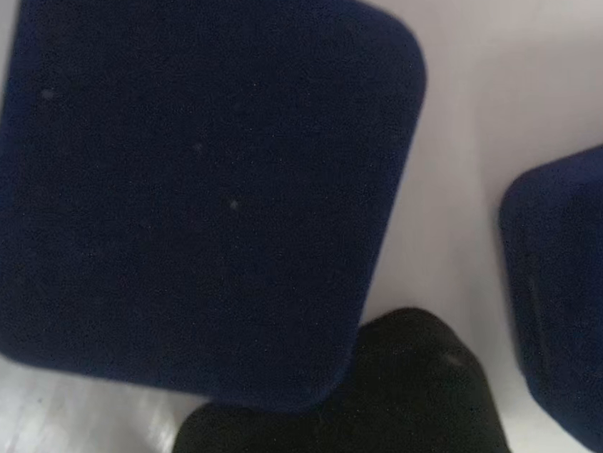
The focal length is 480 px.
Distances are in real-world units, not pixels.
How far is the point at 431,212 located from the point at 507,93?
0.093 feet

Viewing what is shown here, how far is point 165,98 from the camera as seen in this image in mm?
67

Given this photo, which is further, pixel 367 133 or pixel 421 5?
pixel 421 5

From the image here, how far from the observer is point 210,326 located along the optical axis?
2.90 inches

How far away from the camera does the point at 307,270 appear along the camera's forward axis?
0.075 m

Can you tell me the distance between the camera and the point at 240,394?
0.254 ft

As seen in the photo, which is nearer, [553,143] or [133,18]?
[133,18]

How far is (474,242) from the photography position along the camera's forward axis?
0.104 meters

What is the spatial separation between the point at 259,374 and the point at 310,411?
16mm

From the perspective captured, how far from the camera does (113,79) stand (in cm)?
6.6

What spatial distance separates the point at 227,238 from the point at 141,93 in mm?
22

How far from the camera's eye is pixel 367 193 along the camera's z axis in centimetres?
7.4

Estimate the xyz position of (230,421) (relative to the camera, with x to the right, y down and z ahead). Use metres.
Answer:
(-0.012, 0.033, 0.088)

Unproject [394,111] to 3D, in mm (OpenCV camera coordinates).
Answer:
(15, -16, 73)

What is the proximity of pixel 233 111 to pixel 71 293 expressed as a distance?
3.3cm

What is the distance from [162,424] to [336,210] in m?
0.060

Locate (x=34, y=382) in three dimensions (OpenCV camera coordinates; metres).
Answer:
(-0.051, 0.028, 0.094)

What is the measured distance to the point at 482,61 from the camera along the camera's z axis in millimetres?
97

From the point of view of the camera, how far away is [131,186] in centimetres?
6.8

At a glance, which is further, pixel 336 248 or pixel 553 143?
pixel 553 143
